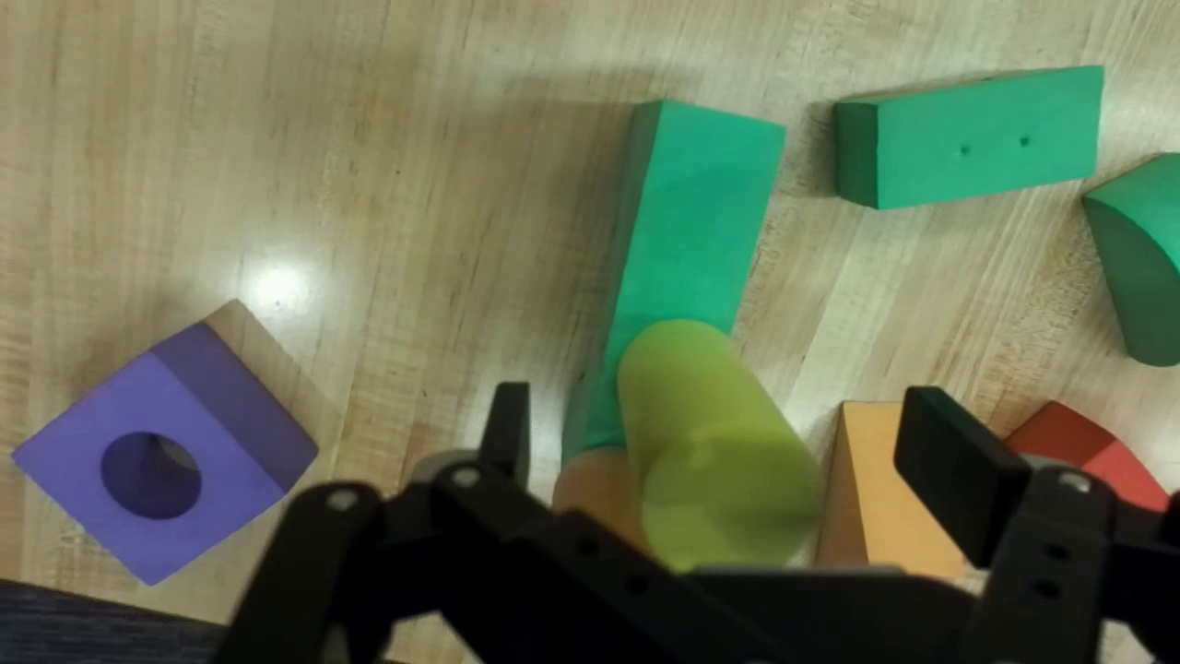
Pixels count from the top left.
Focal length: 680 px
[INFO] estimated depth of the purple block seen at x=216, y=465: 257 millimeters
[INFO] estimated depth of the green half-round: 257 millimeters
